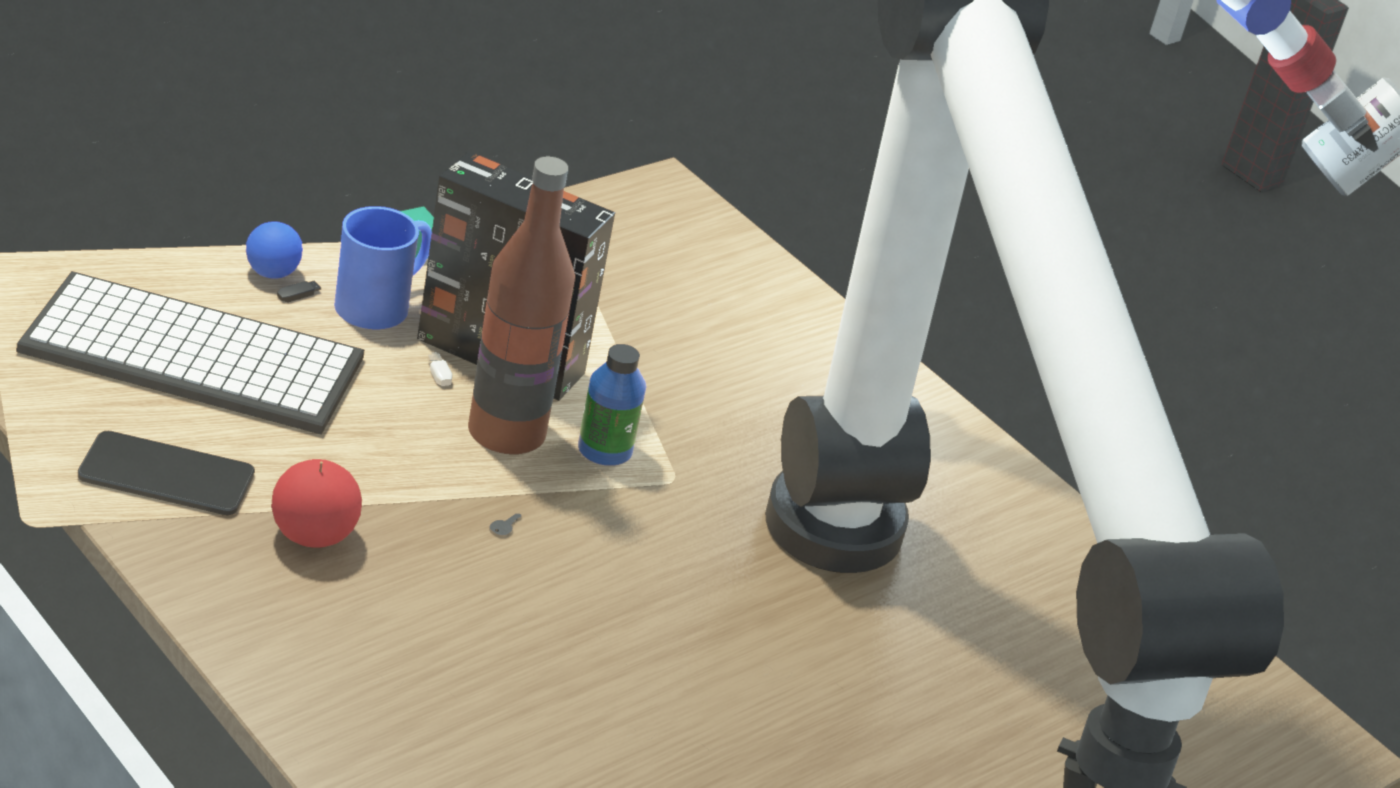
> Does the plug near 298,291 or point 1282,463 sit farther from the camera?
point 1282,463
> Would you say the bottle near 613,408 sits under 400 centimetres away from the camera? (yes/no)
yes
> How much farther than the phone near 166,472 is point 1365,562 from the camera? Don't use digits.
one hundred seventy-one centimetres
> How far away from the viewer does the key near 503,526 sit? Don't use digits.
two hundred twenty-nine centimetres
> Tell me the distance from the camera to point 1017,444. Don't use digits.
two hundred fifty-four centimetres
> Tell me the distance between the phone near 166,472 and the bottle near 613,408. Don't use digits.
forty-one centimetres
> Is point 484,443 less than 100 centimetres out from the lens? (yes/no)
no
